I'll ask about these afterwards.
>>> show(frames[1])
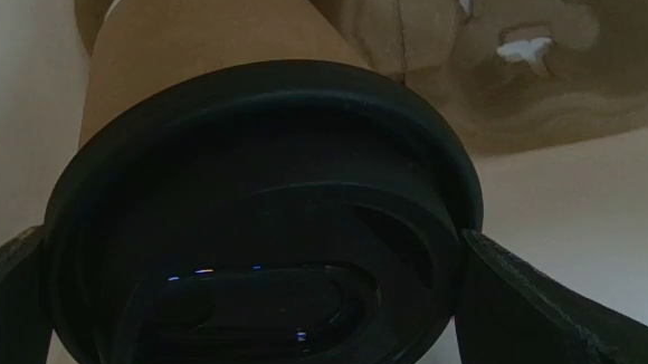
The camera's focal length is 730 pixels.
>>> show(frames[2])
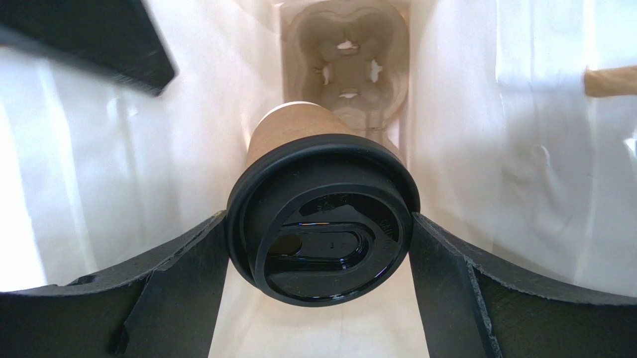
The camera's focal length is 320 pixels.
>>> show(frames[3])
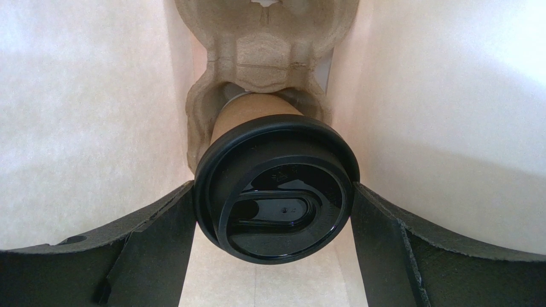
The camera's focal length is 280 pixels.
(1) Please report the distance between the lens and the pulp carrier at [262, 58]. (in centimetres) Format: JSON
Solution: {"result_cm": 18.4}
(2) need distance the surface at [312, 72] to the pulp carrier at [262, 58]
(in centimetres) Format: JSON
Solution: {"result_cm": 3.8}
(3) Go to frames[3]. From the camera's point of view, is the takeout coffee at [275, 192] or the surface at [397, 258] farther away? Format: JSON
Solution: {"result": "takeout coffee at [275, 192]"}
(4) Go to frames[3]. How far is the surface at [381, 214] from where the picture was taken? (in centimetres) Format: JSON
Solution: {"result_cm": 10.4}
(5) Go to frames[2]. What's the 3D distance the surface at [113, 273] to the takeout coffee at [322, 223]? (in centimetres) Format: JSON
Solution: {"result_cm": 6.9}
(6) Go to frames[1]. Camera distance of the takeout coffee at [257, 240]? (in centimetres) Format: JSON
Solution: {"result_cm": 12.1}
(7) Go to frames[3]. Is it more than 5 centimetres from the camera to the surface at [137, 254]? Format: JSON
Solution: {"result": true}
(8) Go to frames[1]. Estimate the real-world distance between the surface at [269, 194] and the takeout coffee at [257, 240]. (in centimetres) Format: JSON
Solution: {"result_cm": 1.0}
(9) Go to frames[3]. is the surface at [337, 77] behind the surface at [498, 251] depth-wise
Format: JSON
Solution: {"result": true}
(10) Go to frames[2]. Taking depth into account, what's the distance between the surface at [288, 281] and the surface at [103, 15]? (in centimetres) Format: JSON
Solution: {"result_cm": 11.0}
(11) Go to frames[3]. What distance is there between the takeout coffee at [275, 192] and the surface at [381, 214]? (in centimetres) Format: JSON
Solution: {"result_cm": 4.5}
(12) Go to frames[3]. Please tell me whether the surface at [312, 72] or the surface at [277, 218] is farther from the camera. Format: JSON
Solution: {"result": "surface at [312, 72]"}
